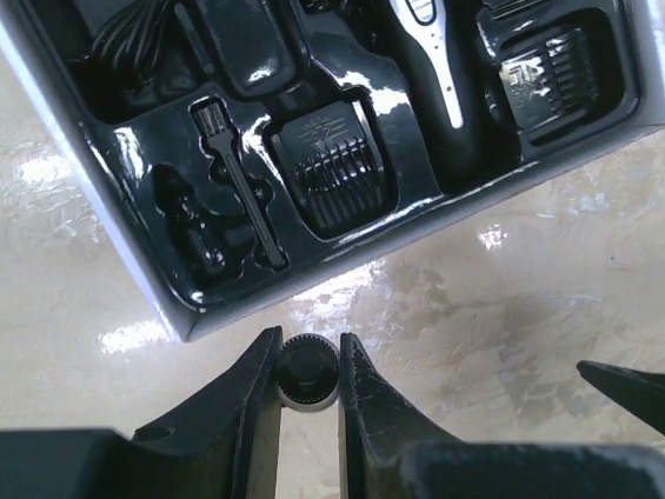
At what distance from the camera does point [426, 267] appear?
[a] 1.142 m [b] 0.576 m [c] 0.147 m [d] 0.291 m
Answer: [d] 0.291 m
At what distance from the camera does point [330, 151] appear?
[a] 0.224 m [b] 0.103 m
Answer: [a] 0.224 m
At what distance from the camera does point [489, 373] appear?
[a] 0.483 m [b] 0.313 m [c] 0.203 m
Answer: [b] 0.313 m
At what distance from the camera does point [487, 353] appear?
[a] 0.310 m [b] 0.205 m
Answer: [a] 0.310 m
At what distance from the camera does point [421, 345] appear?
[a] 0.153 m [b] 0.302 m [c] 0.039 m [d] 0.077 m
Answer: [b] 0.302 m
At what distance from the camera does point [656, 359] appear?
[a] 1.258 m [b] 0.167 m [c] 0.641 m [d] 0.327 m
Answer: [d] 0.327 m
